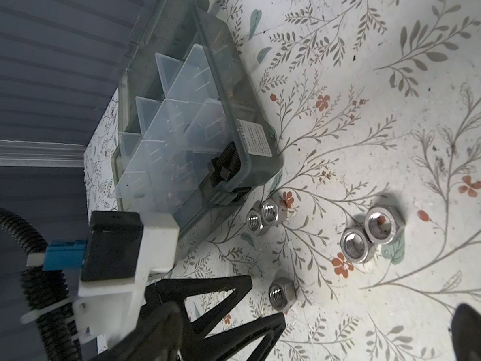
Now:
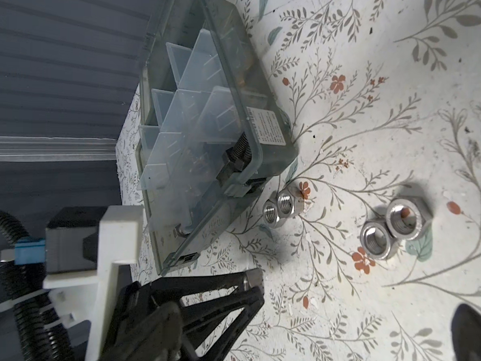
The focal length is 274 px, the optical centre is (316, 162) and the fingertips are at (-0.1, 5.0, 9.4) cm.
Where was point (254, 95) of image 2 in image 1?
[242, 108]
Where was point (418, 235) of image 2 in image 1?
[393, 240]
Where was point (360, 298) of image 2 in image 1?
[339, 301]
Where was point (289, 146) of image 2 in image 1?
[275, 157]
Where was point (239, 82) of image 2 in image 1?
[228, 95]
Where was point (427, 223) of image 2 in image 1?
[400, 229]
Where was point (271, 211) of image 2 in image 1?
[255, 220]
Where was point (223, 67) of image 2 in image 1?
[215, 80]
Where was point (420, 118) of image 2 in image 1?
[395, 137]
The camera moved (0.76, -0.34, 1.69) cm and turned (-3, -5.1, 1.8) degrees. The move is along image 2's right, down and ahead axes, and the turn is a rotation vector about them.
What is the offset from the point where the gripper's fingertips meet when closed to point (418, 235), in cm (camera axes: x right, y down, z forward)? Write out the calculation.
Match in image 1: (393, 240)
Lens distortion: small, but non-square pixels can throw off triangulation
Estimated depth ~ 16.1 cm
Right of the camera ~ 6.0 cm
Down from the camera ~ 4.1 cm
Offset = (right, down, depth) - fingertips = (6.0, 4.1, 16.1) - (-0.1, 5.0, 9.4) = (6.1, -0.9, 6.7) cm
Between the fingers? no
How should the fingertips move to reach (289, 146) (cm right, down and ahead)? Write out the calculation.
Match in image 1: (275, 157)
Lens distortion: small
Without the rotation = (275, 157) rotated by (3, 5.1, -1.8) degrees = (299, 144)
Disparity in x = 299 - 289 = 10 px
Pixels from centre = 299 - 316 = -17 px
Depth = (focal length * move right - pixels from centre * move ahead) / disparity = (274 * 0.76 - (-17) * 1.69) / 10 = (208.24 - (-28.73)) / 10 = 236.97 / 10 = 23.7 cm
Right of the camera = (x - centre x) * depth / focal length = (289 - 316) * 23.7 / 274 = -2.3 cm
Down from the camera = (y - centre y) * depth / focal length = (146 - 162) * 23.7 / 274 = -1.4 cm
Offset = (right, down, depth) - fingertips = (-2.3, -1.4, 23.7) - (-0.1, 5.0, 9.4) = (-2.2, -6.4, 14.3) cm
Between the fingers? no
